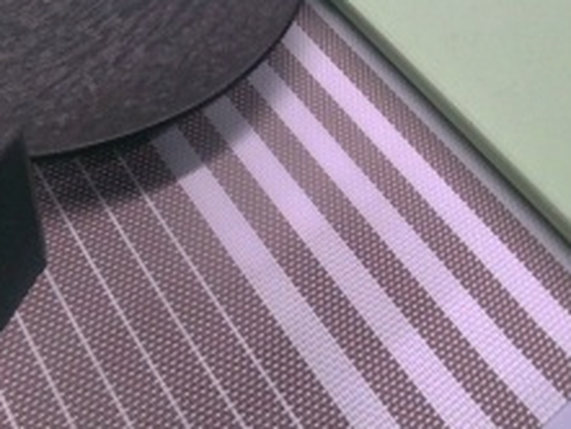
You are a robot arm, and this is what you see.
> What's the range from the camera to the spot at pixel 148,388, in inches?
6.3 in
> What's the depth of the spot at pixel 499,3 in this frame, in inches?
9.5 in
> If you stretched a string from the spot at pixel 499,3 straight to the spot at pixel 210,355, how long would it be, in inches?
7.6 in
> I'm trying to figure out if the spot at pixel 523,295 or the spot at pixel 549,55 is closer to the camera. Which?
The spot at pixel 523,295
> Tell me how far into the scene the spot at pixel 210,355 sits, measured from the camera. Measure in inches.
6.6 in
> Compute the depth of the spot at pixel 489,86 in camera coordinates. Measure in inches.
8.7 in
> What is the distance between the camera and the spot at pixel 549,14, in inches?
9.5 in
